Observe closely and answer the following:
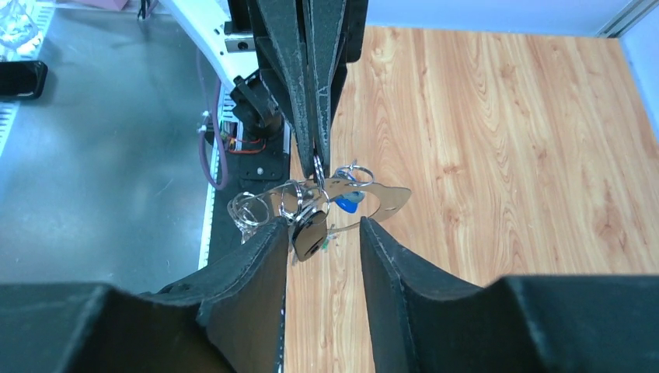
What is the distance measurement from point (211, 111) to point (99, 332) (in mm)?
604

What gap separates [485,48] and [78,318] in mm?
804

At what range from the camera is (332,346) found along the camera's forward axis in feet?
1.565

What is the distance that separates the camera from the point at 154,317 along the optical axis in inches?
1.65

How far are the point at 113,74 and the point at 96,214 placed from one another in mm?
269

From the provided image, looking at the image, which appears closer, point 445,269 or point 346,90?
point 445,269

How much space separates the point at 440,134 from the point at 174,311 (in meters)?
0.620

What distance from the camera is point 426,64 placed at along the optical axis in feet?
2.176

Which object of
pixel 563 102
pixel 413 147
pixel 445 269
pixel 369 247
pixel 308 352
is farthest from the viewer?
pixel 563 102

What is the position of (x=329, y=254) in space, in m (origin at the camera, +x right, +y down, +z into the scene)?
(0.005, 0.109, 0.521)

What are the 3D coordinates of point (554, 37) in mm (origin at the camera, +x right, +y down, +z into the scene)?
(493, -318, 713)

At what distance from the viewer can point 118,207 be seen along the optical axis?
1.716 feet

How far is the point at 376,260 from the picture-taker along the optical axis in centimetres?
9.9

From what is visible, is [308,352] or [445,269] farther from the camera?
[445,269]

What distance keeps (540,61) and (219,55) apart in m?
0.646

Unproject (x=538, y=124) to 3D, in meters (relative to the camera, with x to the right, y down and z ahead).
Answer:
(0.407, -0.115, 0.633)

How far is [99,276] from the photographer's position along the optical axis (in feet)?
1.593

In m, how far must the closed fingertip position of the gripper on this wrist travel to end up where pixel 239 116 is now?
0.379

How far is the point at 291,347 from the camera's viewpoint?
47.3cm

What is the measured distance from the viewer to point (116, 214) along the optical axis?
20.41 inches

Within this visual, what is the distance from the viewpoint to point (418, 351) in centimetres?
6.2

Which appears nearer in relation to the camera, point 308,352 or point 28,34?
point 308,352

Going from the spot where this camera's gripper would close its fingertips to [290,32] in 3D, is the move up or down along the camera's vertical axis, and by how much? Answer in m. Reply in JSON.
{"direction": "up", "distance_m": 0.081}

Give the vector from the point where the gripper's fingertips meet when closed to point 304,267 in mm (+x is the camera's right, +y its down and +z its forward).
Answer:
(-28, 109, 363)

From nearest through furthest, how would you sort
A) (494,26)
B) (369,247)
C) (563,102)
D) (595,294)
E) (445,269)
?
1. (595,294)
2. (369,247)
3. (445,269)
4. (563,102)
5. (494,26)

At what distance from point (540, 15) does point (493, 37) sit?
0.129 m

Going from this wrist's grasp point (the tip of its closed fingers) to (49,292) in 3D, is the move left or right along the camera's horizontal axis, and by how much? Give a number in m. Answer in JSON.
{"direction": "left", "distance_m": 0.023}
